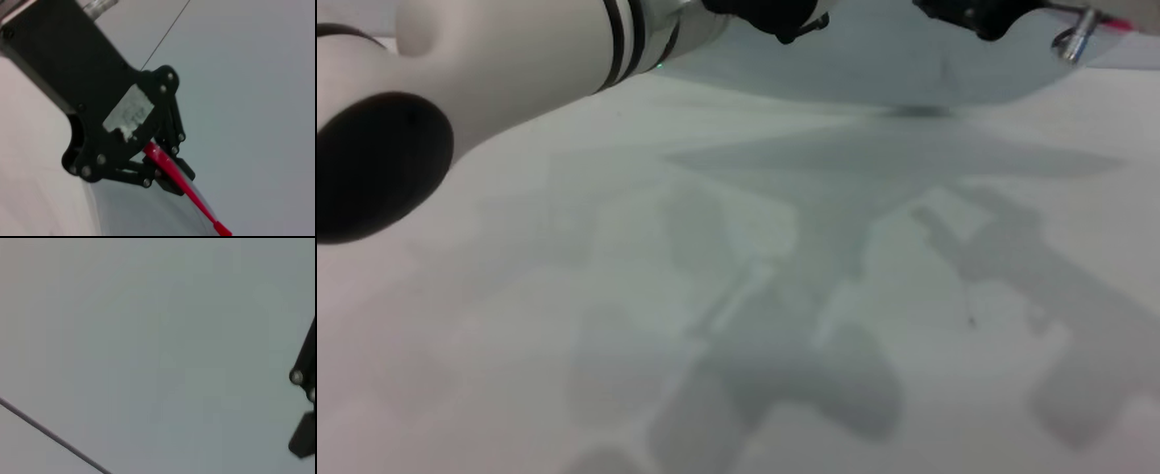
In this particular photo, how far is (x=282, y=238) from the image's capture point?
52.7cm

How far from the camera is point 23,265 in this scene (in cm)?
36.9

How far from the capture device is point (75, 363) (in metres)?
0.374

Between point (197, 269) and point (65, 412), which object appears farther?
point (197, 269)

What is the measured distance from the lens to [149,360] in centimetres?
40.7

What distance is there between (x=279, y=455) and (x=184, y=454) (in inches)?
3.89

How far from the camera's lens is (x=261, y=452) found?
17.50 inches

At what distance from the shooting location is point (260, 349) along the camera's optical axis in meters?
0.473

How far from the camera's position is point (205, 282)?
457mm

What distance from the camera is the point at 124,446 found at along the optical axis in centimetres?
37.9

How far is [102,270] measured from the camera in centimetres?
40.3

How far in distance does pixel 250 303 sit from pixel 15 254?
214mm

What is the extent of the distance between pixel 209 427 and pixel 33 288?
0.172 meters

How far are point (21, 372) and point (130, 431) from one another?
88 millimetres

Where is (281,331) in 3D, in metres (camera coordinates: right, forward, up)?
(0.116, 0.493, 0.023)

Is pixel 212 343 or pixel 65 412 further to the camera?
pixel 212 343

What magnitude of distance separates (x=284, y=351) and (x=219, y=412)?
0.334 ft

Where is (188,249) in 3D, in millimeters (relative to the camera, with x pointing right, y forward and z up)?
(27, 454, 92)

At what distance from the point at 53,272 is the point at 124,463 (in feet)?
0.475

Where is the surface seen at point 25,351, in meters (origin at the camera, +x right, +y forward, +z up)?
(-0.087, 0.357, 0.003)
